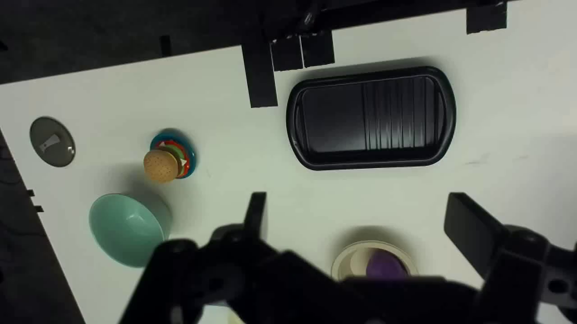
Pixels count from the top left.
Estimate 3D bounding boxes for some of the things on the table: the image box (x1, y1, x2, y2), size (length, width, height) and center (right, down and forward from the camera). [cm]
black baking tray: [287, 67, 456, 170]; [25.4, 15.1, 2.3]; [12.6, -6.6, 53.5] cm

